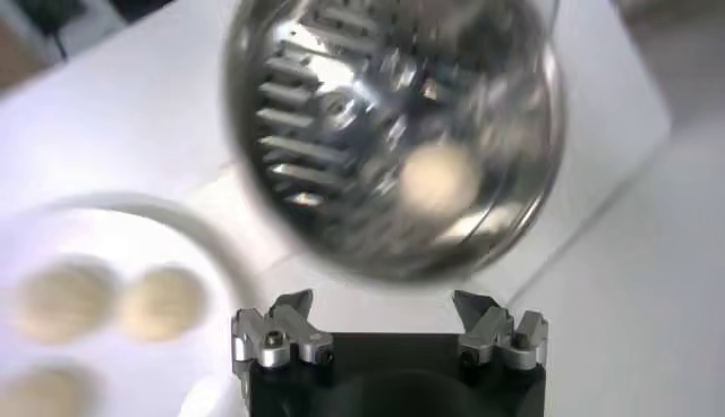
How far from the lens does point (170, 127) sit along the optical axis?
0.439m

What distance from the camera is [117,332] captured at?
41.4 cm

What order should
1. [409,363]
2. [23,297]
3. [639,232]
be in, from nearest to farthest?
1. [409,363]
2. [23,297]
3. [639,232]

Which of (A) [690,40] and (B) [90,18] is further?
(B) [90,18]

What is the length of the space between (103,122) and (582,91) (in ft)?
2.218

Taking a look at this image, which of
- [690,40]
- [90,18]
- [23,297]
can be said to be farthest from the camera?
[90,18]

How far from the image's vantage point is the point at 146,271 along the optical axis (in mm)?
423

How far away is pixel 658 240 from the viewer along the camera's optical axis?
0.459 m

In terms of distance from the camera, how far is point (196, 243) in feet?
1.429

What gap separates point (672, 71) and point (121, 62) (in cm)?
84.7

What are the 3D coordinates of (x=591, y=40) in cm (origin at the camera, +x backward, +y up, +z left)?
(-59.8, 27.6, -36.6)

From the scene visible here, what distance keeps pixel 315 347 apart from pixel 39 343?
16.85 inches

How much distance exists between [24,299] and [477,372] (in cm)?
48.2

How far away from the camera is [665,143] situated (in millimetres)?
543

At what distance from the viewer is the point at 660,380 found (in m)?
0.407

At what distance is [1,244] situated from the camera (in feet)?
1.290

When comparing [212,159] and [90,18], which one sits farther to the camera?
[90,18]

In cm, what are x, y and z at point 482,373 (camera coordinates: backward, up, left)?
(-14.1, -6.2, -4.4)

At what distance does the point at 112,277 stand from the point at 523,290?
1.755 ft

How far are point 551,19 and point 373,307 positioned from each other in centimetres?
52.0

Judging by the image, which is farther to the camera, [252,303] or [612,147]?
[612,147]

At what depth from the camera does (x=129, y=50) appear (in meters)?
0.433

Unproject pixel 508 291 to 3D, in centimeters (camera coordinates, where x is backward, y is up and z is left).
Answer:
(-54.2, -12.0, -20.7)
